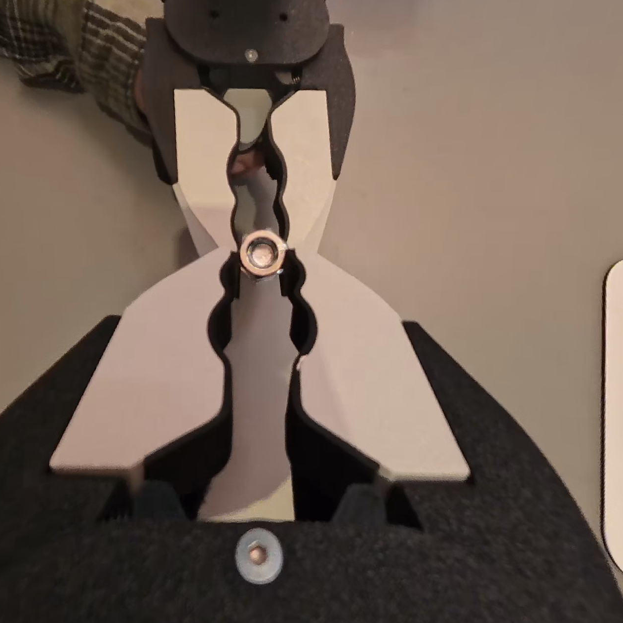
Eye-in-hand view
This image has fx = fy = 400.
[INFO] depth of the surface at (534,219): 33.7 centimetres
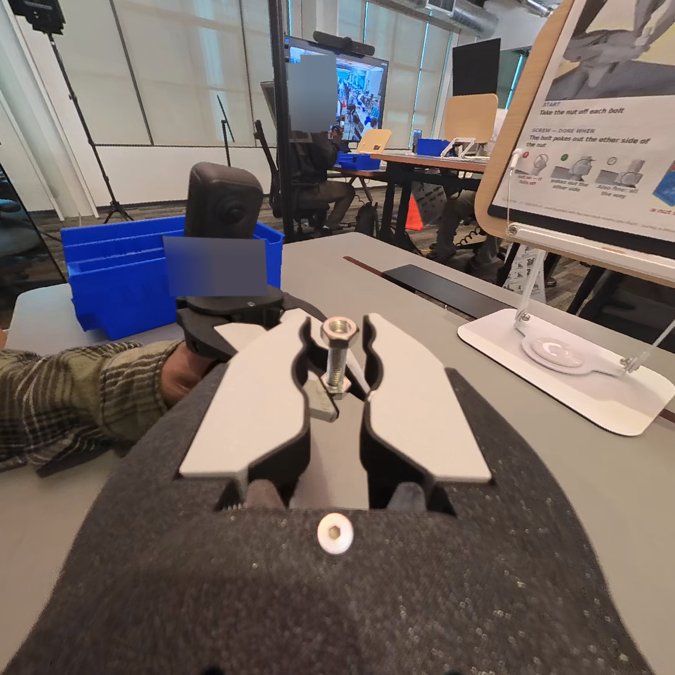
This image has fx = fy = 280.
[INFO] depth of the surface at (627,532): 21.9 centimetres
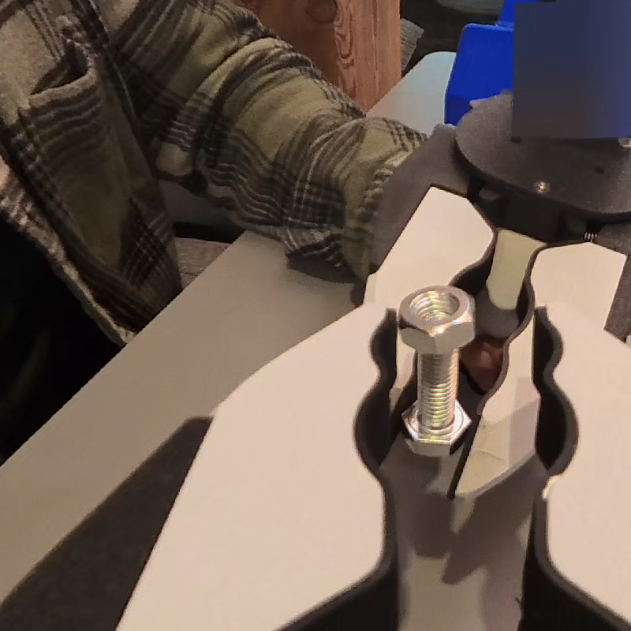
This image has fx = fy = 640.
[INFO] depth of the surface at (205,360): 34.9 centimetres
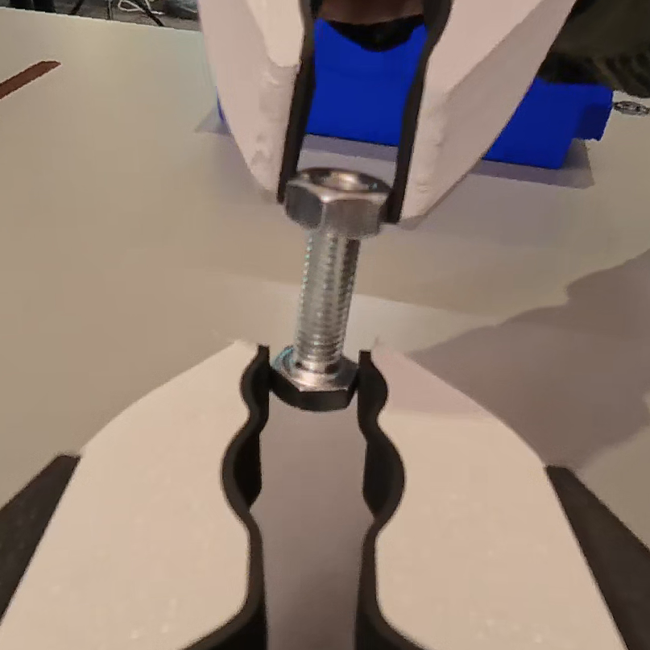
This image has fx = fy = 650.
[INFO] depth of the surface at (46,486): 8.5 centimetres
